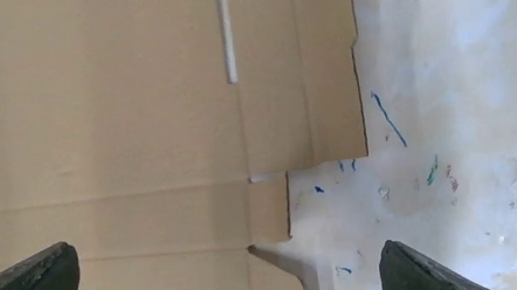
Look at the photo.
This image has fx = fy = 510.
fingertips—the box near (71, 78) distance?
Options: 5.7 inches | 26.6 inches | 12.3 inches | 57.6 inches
5.7 inches
